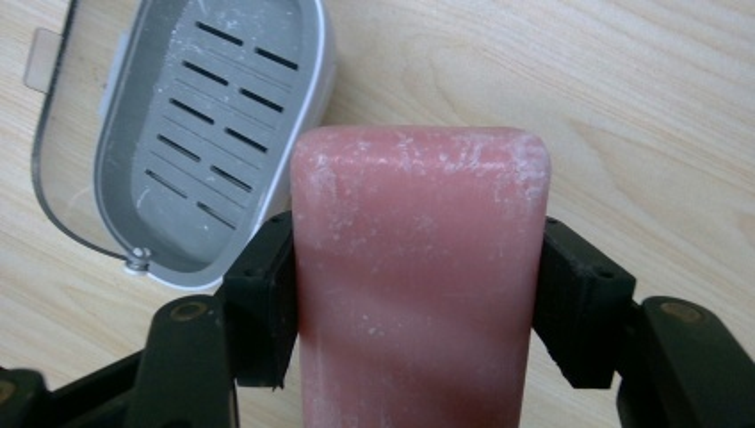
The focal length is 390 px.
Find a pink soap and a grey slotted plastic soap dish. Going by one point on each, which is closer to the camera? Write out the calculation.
Pink soap: pixel (421, 198), depth ≈ 7.2 cm
Grey slotted plastic soap dish: pixel (221, 84), depth ≈ 15.6 cm
Compare the depths: 7.2 < 15.6
Closer to the camera: pink soap
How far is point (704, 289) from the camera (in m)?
0.179
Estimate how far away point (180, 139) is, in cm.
16.3
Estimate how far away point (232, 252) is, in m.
0.145
